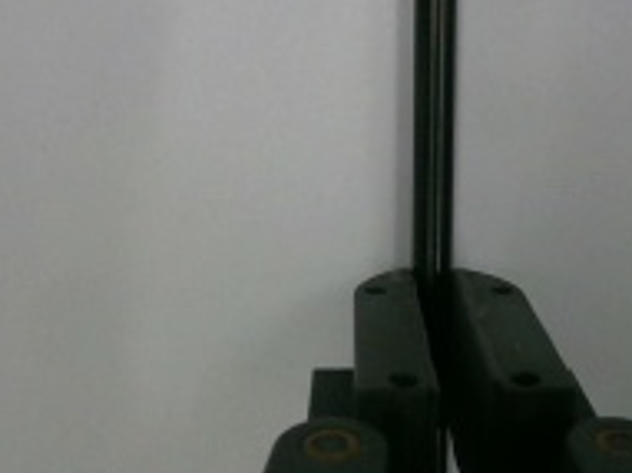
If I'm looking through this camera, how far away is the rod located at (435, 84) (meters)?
The camera is 0.11 m from the rod located at (435, 84).
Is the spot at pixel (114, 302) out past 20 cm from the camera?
No
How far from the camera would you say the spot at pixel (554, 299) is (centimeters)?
11 cm or so.
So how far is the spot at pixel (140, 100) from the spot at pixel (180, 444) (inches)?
Looks like 2 in.
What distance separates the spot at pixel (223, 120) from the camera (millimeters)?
Maybe 113 mm.
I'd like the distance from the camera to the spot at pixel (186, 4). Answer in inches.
Estimated at 4 in.
